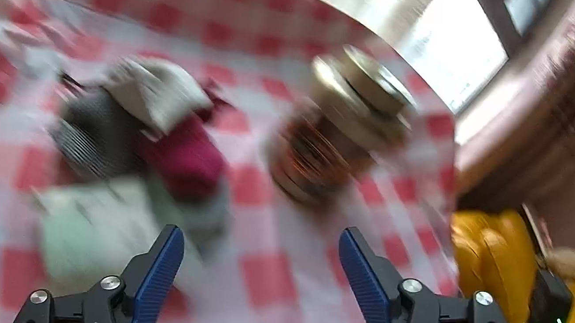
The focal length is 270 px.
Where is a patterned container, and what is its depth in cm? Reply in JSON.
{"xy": [335, 136], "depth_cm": 24.7}
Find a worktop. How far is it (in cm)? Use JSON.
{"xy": [309, 273], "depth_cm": 24.9}
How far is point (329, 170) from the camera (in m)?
0.264
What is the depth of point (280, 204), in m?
0.289
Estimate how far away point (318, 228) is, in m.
0.291
